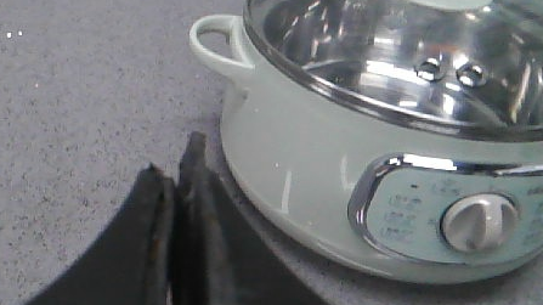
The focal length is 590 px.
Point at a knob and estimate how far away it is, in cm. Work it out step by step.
Position in the image: (479, 221)
Endpoints: (441, 222), (516, 222)
Size in pixels = 516 - 441 = 75 px
Actual size ~ 4.0 cm
Depth = focal length * actual size / size in pixels = 590 * 4.0 / 75 = 31.5 cm
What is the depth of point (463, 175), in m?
0.31
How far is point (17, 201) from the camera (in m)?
0.43
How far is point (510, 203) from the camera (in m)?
0.31
